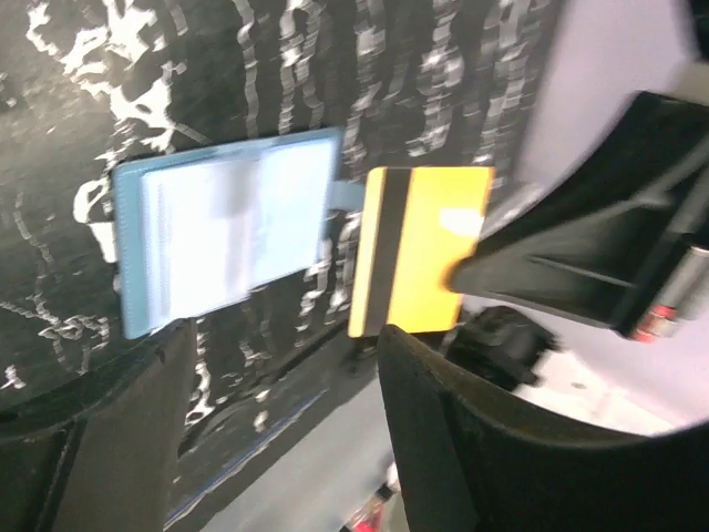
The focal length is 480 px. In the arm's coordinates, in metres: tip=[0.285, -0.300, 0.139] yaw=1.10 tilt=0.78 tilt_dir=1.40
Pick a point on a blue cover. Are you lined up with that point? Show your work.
Blue cover: pixel (219, 210)
Going straight down, the gripper lands at: (99, 184)
Error right in the image ≈ 0.057 m
Error up in the image ≈ -0.034 m
Image right, in the arm's axes = (cos(yaw), sin(yaw)) = (cos(1.10), sin(1.10)) = (0.454, 0.891)
Image up, in the arm's axes = (-sin(yaw), cos(yaw)) = (-0.891, 0.454)
Move = error right × image right + error up × image up = 0.057 × (0.454, 0.891) + (-0.034) × (-0.891, 0.454) = (0.056, 0.035) m
New position = tip + move = (0.285, -0.300) + (0.056, 0.035) = (0.341, -0.265) m
Distance to move = √(0.056² + 0.035²) = 0.066 m
Lined up (within 0.02 m)? 0.066 ≥ 0.02, so no
